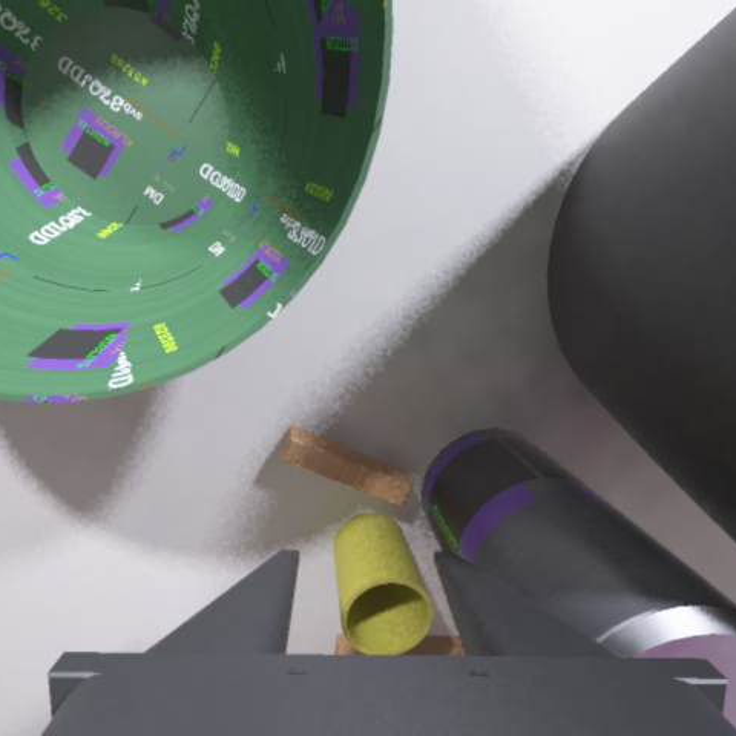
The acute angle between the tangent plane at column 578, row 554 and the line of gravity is 0 deg.
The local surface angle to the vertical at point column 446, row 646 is 0 deg.
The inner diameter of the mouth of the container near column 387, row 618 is 0.034 meters.
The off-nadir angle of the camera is 17 deg.
